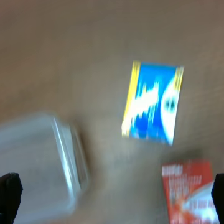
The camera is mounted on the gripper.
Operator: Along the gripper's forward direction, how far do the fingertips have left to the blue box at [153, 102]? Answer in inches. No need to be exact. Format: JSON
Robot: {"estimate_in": 9}
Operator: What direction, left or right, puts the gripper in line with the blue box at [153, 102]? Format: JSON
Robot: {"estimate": "right"}
